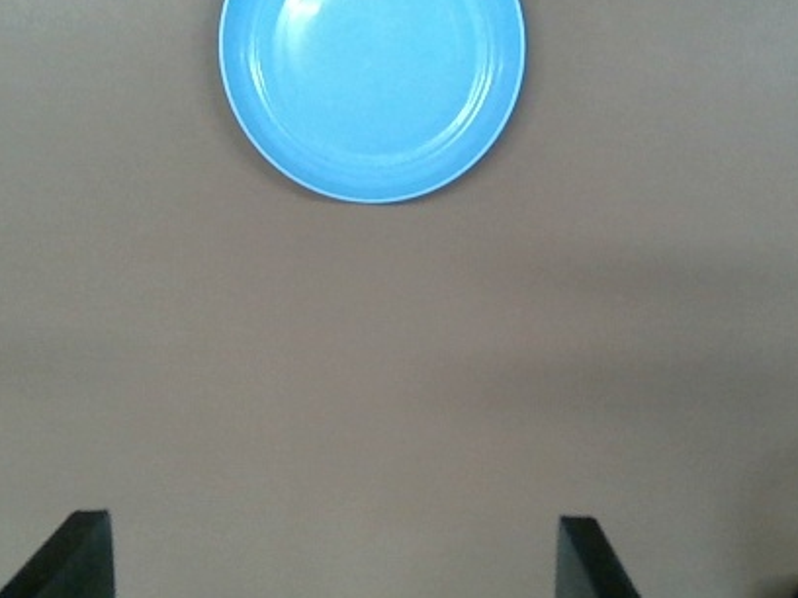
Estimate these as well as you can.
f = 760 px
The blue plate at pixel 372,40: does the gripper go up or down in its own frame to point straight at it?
up
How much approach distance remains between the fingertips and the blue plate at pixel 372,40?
approx. 35.9 centimeters
